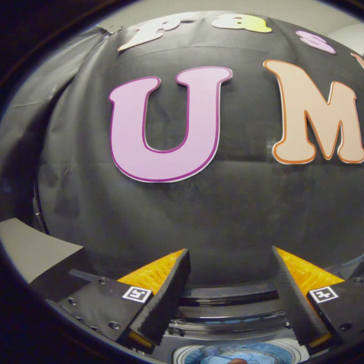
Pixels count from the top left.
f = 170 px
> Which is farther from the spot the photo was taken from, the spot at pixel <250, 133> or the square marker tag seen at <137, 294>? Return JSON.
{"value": "spot at pixel <250, 133>"}
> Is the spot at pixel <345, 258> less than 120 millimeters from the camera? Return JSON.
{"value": false}
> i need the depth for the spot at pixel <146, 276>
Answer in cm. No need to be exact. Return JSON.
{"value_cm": 9}
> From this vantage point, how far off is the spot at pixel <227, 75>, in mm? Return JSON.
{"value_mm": 289}
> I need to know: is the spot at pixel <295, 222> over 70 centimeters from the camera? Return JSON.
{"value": false}
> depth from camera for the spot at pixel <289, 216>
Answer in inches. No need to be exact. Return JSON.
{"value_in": 12}
